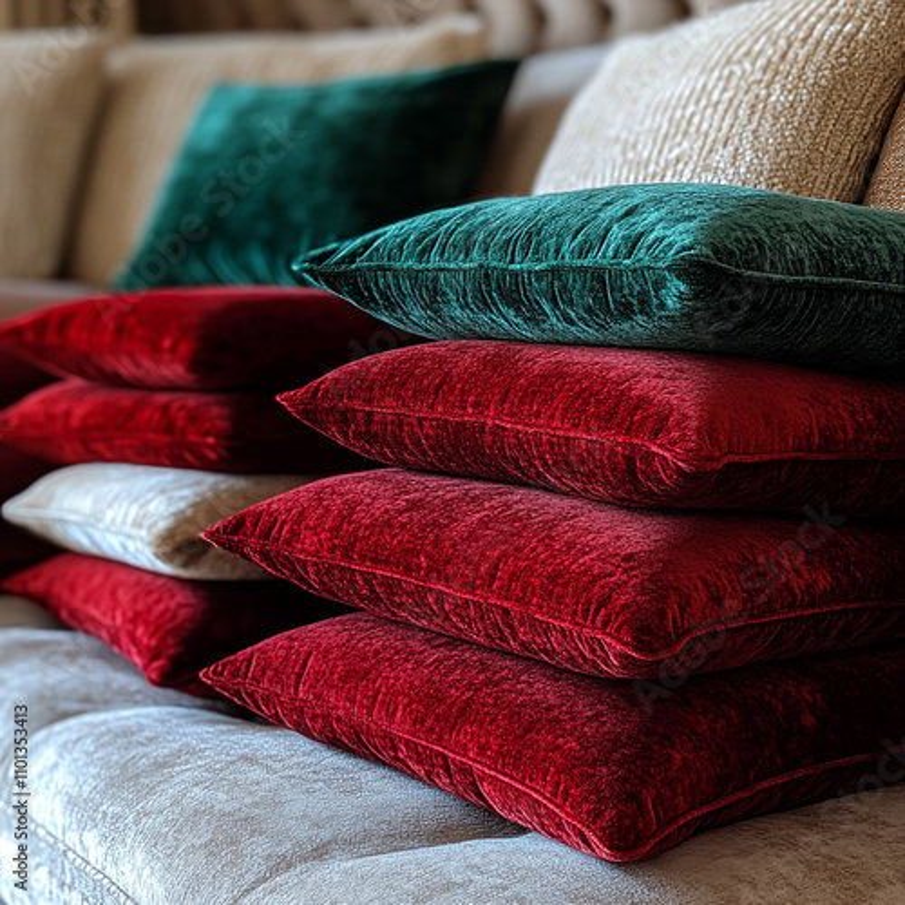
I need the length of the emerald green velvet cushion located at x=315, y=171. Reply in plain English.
It's about 0.50 m long.
